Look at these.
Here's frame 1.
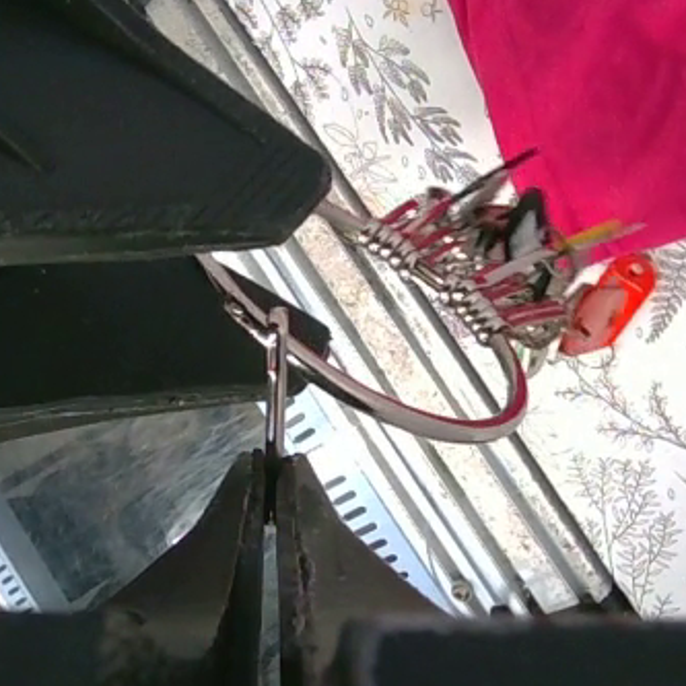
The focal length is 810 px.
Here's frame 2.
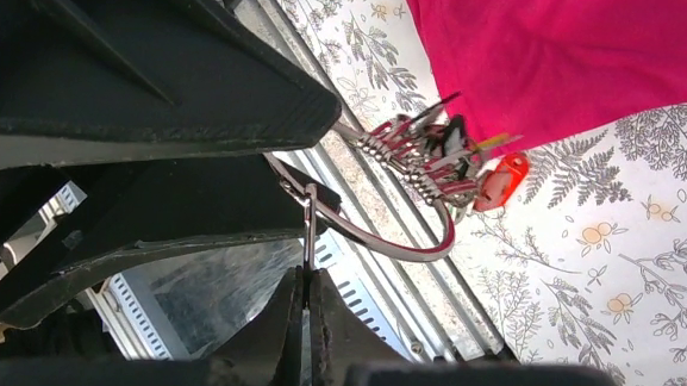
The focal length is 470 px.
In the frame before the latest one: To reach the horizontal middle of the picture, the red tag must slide left.
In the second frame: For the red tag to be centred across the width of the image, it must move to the left.
